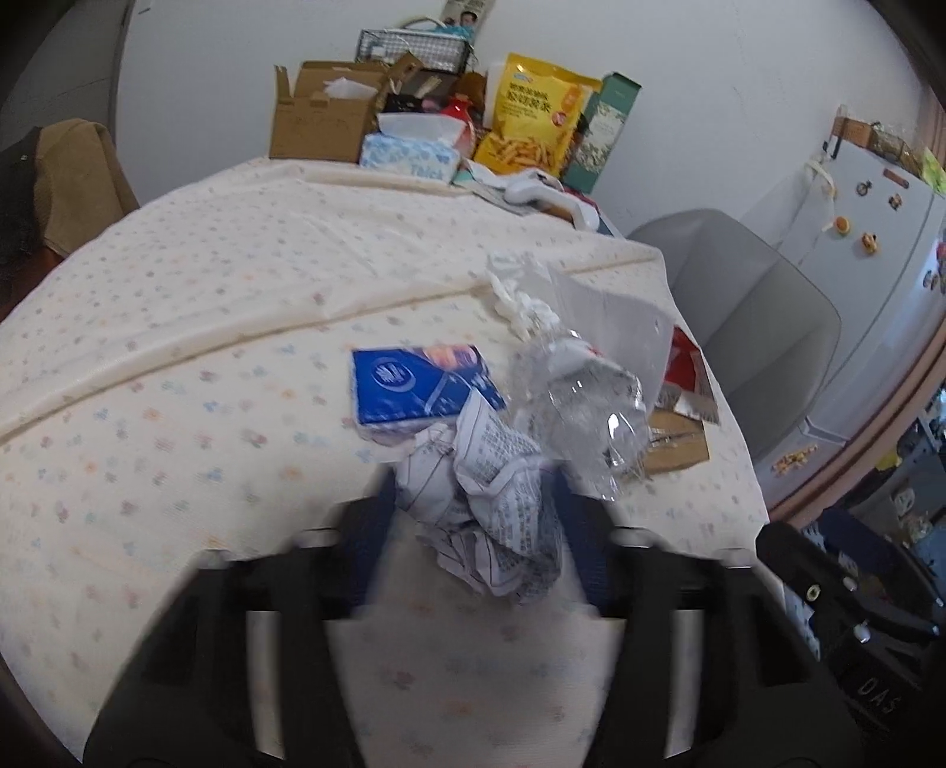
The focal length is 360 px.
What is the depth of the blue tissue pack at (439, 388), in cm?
18.1
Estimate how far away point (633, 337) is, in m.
0.134
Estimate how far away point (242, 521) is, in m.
0.123
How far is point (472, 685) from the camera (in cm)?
10.4
